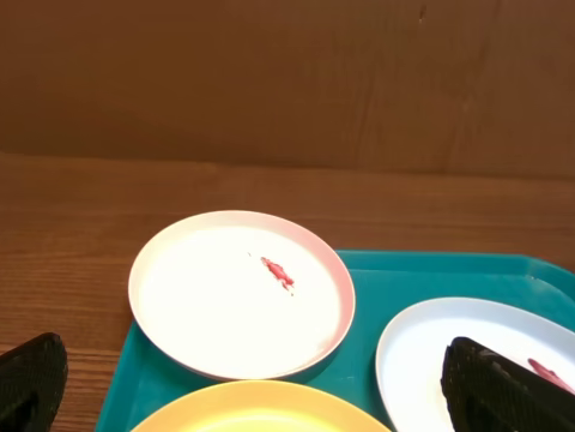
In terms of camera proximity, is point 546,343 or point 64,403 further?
point 546,343

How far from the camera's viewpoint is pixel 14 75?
54.4 centimetres

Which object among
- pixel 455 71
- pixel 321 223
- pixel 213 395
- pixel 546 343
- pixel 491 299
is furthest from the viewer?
pixel 455 71

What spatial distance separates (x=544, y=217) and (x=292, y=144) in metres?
0.354

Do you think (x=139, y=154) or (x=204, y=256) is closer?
(x=204, y=256)

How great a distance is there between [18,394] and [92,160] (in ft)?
1.885

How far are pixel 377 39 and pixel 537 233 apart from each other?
1.044 feet

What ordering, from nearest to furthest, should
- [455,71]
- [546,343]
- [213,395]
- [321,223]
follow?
[213,395] → [546,343] → [321,223] → [455,71]

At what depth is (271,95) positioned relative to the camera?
568 millimetres

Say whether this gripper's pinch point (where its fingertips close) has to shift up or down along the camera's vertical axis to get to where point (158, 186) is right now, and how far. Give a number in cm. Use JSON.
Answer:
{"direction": "up", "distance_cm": 7.4}

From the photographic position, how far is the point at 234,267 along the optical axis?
359mm

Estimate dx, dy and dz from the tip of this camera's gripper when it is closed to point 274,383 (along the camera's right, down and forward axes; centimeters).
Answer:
(0.0, 7.3, 15.3)

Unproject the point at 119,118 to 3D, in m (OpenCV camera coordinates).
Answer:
(-0.260, -0.151, 0.580)

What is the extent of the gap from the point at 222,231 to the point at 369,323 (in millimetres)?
161

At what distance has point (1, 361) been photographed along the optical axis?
0.071 m

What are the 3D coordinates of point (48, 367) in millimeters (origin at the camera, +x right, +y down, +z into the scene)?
(-54, 34, 83)

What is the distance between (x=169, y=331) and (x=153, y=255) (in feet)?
0.245

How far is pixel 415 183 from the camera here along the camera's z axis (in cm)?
59.6

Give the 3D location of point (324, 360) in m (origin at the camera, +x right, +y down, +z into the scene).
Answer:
(0.027, 0.107, 0.291)

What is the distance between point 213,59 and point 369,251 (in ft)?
1.130

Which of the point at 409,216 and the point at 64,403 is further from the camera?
the point at 409,216

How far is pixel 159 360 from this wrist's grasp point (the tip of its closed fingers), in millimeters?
212

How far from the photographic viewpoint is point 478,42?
21.32 inches

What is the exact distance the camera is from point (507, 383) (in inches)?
3.00

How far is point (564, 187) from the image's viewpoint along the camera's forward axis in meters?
0.625

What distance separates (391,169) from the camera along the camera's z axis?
636 millimetres

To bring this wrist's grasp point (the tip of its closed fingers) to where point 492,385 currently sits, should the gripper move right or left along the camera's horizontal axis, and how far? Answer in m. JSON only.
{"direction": "right", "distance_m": 0.050}
